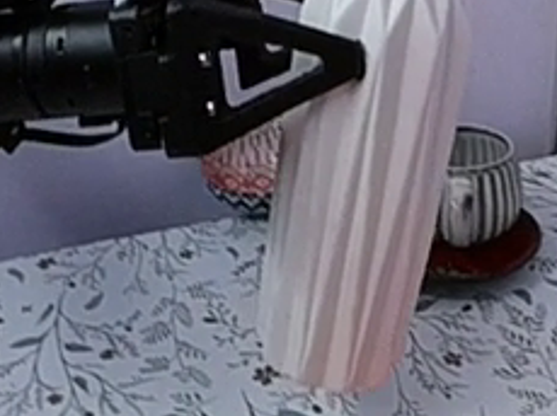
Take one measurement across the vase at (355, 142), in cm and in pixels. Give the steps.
Actual size ~ 7.5 cm
Edges: (285, 131), (447, 157)
Apparent size = sqrt((447 - 285)**2 + (157 - 131)**2) = 164 px
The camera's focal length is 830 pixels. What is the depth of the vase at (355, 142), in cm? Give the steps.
Distance = focal length * actual size / apparent size = 830 * 7.5 / 164 = 38.0 cm
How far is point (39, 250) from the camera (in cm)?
75.6
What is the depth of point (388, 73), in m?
0.340
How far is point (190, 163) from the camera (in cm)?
77.1
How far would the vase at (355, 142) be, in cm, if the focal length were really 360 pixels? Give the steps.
Distance = focal length * actual size / apparent size = 360 * 7.5 / 164 = 16.5 cm
